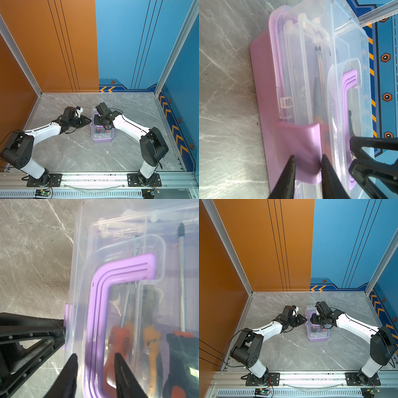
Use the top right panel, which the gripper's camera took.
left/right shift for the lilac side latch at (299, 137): Left by 0.7 cm.
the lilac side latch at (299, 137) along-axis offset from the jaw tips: 0.9 cm.
